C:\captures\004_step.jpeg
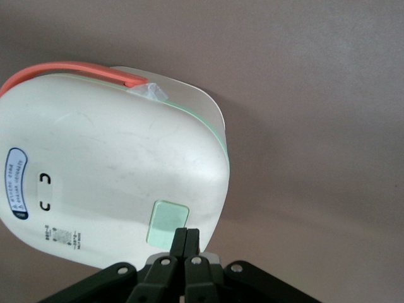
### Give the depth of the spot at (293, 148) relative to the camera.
34 cm, roughly.

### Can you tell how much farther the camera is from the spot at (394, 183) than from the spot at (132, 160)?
It's 19 cm farther away.

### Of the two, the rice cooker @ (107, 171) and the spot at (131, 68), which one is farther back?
Farther: the spot at (131, 68)

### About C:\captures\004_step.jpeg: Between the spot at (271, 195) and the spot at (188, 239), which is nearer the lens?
The spot at (188, 239), by the look of it.

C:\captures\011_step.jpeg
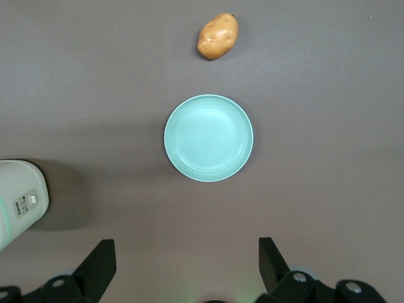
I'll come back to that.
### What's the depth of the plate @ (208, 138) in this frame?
It's roughly 56 cm from the lens.

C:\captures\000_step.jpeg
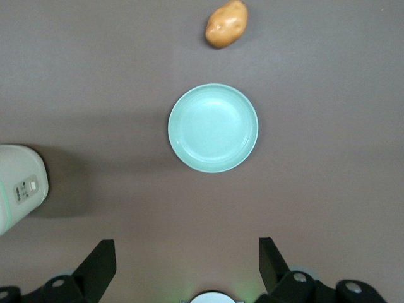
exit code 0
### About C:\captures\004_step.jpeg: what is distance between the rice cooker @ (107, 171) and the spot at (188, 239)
approx 8 cm

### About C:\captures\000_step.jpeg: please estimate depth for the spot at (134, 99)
54 cm or so.

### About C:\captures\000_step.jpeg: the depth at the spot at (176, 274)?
The depth is 67 cm.

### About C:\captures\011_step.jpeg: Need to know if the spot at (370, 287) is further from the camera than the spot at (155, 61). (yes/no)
no

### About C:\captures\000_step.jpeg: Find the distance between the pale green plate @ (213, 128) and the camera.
Close to 55 cm.

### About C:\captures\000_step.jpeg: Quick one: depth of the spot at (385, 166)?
59 cm or so.

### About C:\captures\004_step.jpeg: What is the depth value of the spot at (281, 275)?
44 cm.

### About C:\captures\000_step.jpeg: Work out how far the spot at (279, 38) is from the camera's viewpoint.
Looks like 51 cm.

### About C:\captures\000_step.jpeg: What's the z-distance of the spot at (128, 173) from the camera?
59 cm or so.

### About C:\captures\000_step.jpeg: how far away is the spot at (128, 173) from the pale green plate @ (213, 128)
Best guess: 23 cm.

